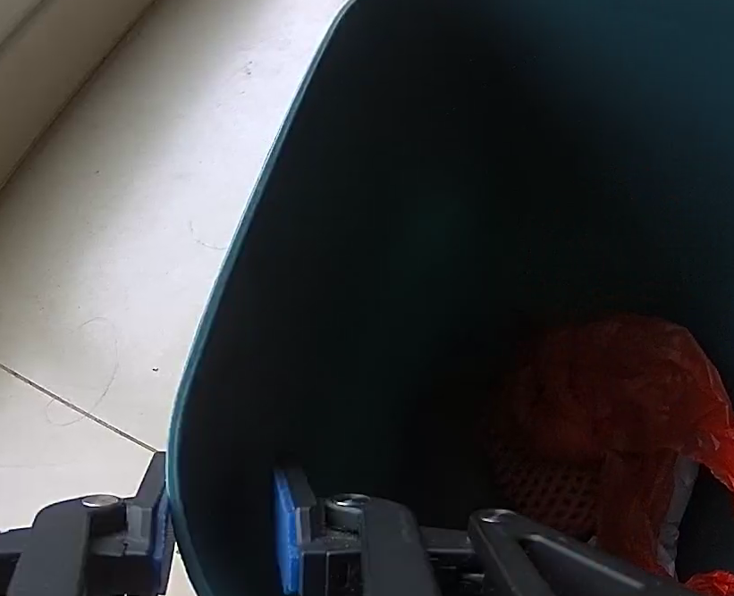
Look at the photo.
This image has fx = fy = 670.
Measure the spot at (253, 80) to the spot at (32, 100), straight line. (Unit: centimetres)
21.7 cm
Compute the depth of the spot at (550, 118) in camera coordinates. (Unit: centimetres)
24.9 cm or so.
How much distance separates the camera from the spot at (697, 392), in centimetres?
Estimated at 31.3 cm.
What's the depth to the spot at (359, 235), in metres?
Estimated at 0.203 m.
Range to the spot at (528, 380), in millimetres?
Depth: 358 mm.
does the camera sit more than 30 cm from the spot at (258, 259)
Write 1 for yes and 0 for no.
0
